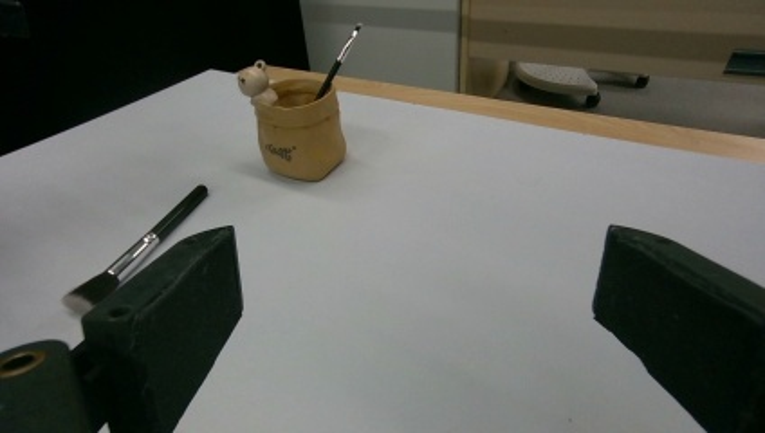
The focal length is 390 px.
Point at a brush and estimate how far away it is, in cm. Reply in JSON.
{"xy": [80, 300], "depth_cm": 26.6}
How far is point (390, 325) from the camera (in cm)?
24.4
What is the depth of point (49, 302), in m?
0.283
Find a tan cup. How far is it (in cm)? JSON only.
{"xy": [302, 139], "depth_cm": 35.1}
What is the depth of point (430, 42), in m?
1.497
